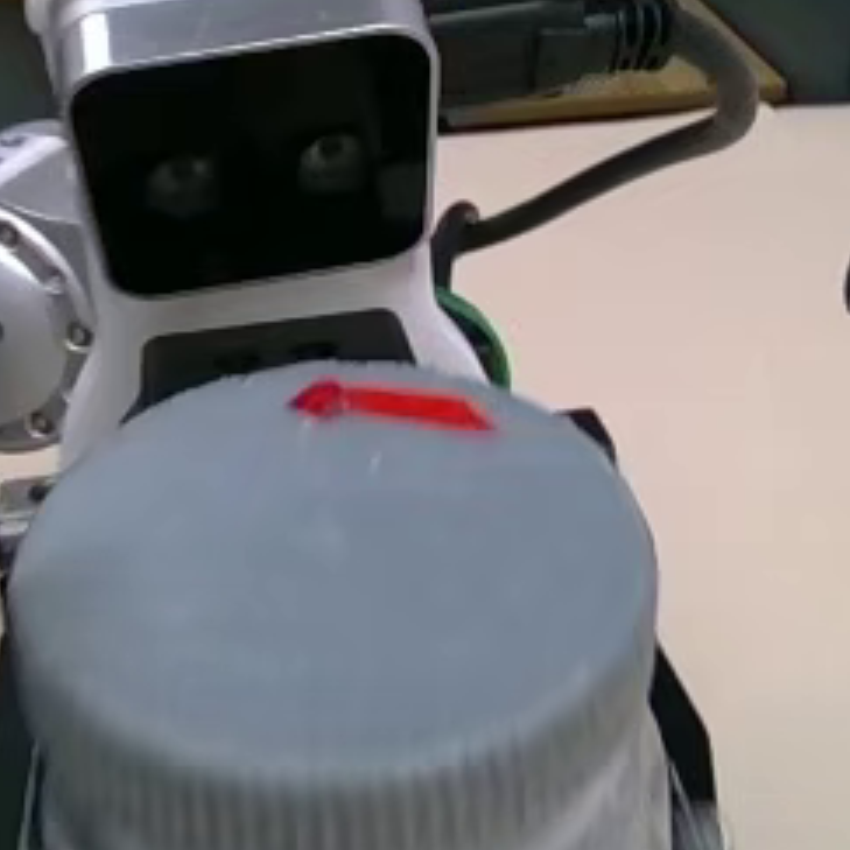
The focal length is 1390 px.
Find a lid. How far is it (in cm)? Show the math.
Location: (341, 645)
Opposite edges: (12, 622), (652, 622)
Size in pixels = 652 - 12 = 640 px
Actual size ≈ 4.1 cm
Distance from the camera = focal length * actual size / size in pixels = 1390 * 4.1 / 640 = 8.9 cm
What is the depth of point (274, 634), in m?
0.083
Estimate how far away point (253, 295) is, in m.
0.167
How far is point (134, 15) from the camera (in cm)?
14.3
